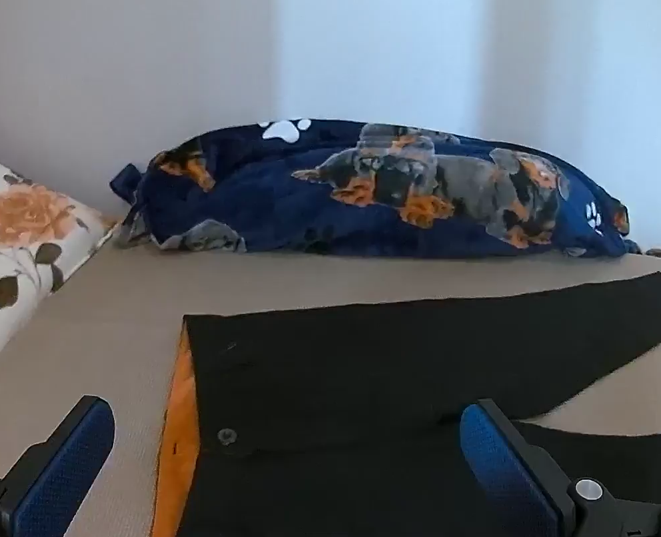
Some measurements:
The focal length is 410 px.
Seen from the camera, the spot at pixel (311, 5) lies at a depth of 22.7 inches.
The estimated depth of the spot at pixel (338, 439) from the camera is 12.3 inches.
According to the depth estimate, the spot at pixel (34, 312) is 17.2 inches from the camera.
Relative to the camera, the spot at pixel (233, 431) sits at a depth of 12.2 inches.
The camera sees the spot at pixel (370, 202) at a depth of 22.7 inches.
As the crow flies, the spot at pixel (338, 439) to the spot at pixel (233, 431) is 3.4 inches.
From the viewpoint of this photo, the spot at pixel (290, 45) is 24.1 inches away.
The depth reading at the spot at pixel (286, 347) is 15.7 inches.
